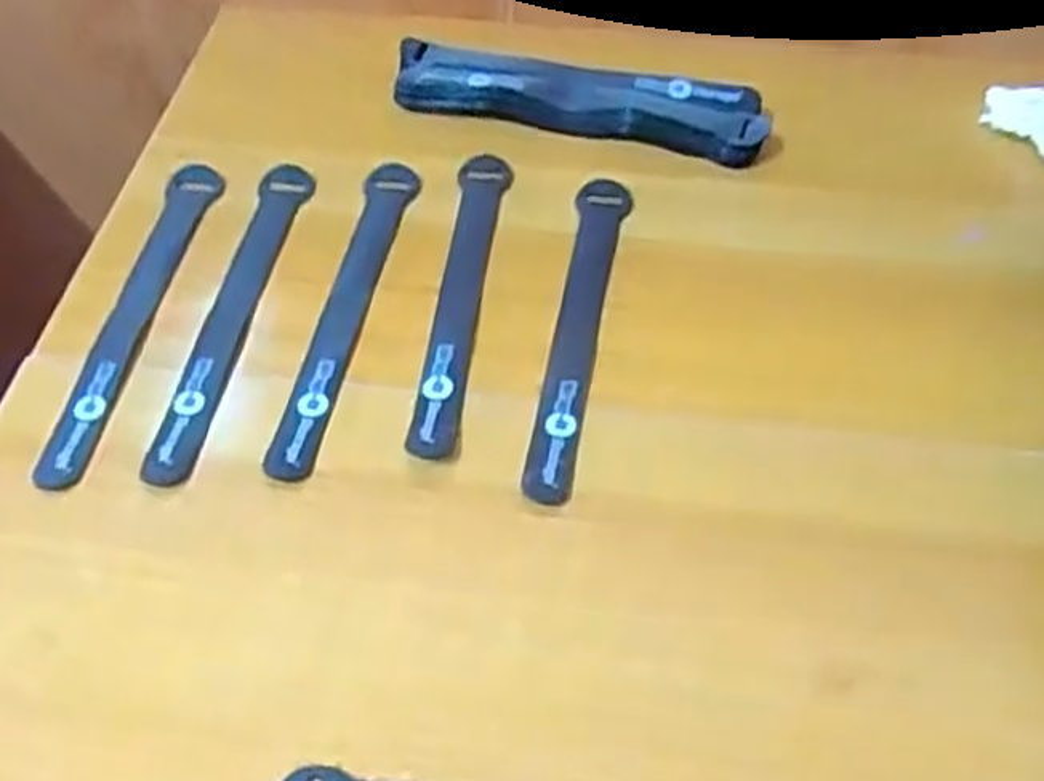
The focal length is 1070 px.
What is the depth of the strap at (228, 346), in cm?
49.6
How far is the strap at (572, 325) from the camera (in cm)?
49.0
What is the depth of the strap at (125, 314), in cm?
49.4
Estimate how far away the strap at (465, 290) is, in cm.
50.4
